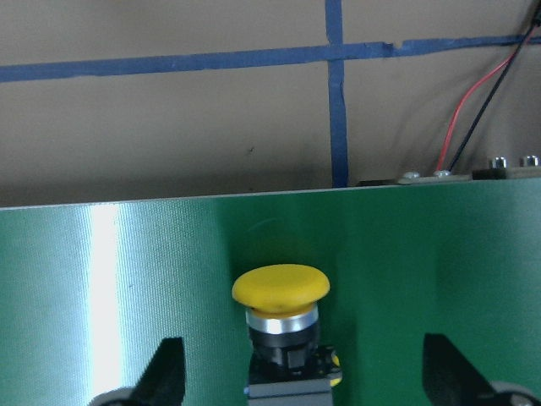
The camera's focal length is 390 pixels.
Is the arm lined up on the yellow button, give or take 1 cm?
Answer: no
